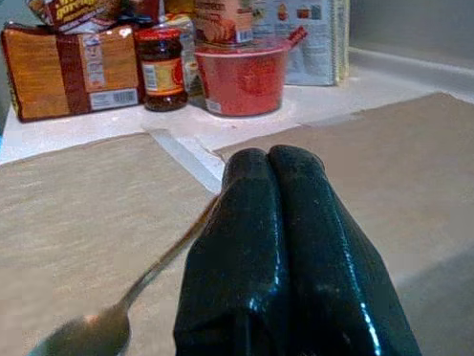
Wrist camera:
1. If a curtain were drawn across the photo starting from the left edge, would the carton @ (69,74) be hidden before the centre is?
yes
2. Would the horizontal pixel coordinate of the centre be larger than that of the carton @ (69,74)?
yes
